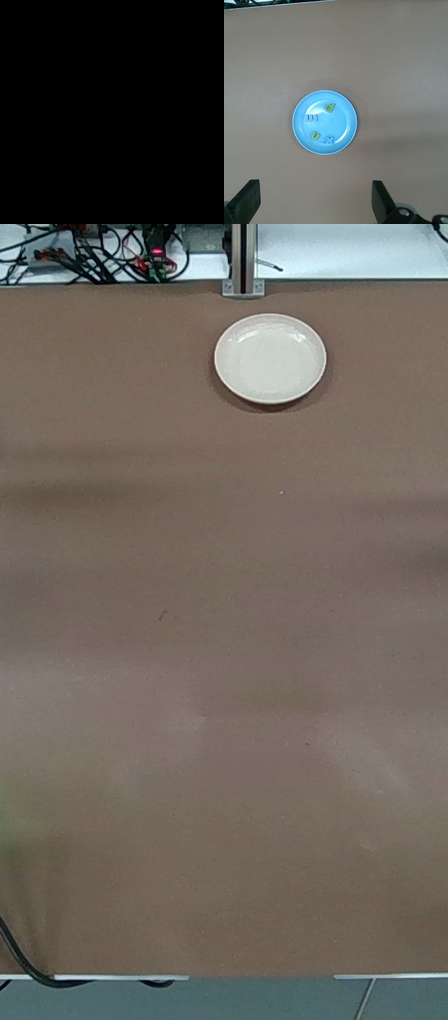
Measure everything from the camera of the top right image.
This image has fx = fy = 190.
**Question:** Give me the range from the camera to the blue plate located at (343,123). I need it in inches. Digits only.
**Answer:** 23.8

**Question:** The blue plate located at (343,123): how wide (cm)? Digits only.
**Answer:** 20.2

